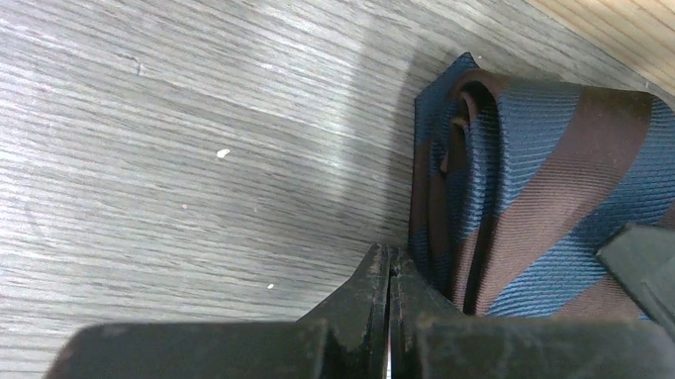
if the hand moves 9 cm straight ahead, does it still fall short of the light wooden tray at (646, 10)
No
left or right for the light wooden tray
Pretty sure it's right.
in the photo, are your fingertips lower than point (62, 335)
No.
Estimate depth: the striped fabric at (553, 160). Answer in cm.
The striped fabric sits about 10.5 cm away.
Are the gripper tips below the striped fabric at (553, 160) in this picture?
Yes.
